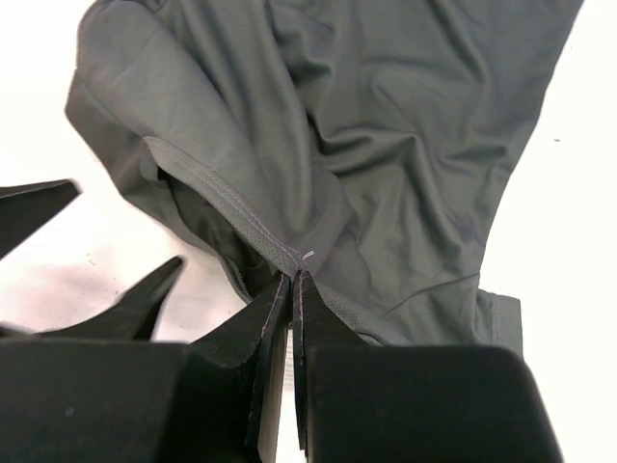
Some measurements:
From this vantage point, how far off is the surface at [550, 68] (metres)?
0.285 m
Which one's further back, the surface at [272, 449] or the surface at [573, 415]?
the surface at [573, 415]
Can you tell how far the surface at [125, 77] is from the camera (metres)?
0.263 m
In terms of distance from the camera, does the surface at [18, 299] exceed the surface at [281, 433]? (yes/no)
yes
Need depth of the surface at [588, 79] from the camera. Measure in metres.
0.282 m
